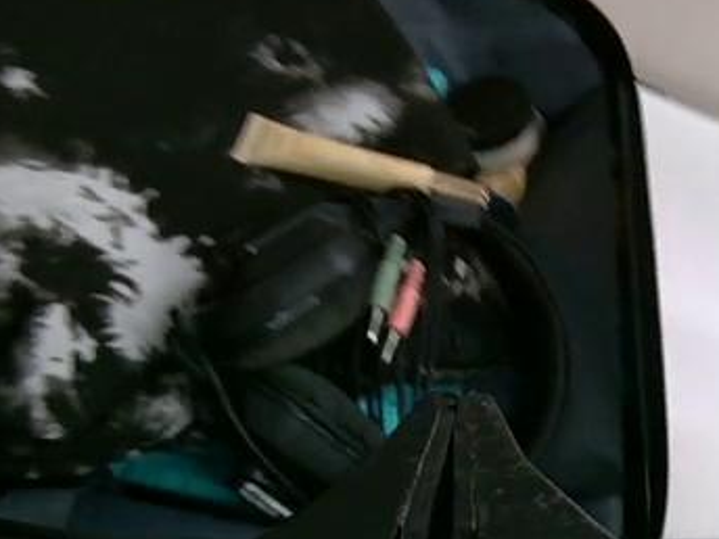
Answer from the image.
<question>Depth to the black-and-white cloth at (63,203), please.</question>
<answer>36.5 centimetres</answer>
<question>Order the surface at (57,95) and the surface at (676,67) by distance to the camera: which is closest?</question>
<answer>The surface at (57,95)</answer>
<question>Need the closer of the surface at (565,306) and the surface at (203,395) to the camera.</question>
<answer>The surface at (203,395)</answer>
<question>distance camera the wooden handle at (345,159)</question>
<answer>42.5 centimetres</answer>
<question>Please identify which of the surface at (241,186) and the surface at (454,61) is nearest the camera.</question>
<answer>The surface at (241,186)</answer>
<question>So how far away from us is the surface at (508,370) in this picture?</question>
<answer>43.6 centimetres</answer>
